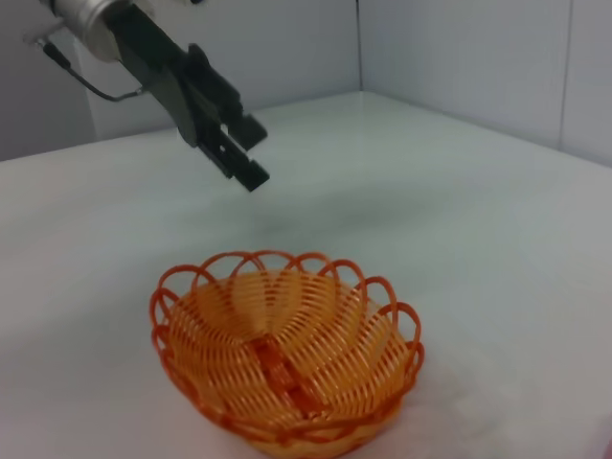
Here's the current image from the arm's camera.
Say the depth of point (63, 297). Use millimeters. 464 mm
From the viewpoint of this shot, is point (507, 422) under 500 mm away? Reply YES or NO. YES
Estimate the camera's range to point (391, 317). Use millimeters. 335 mm
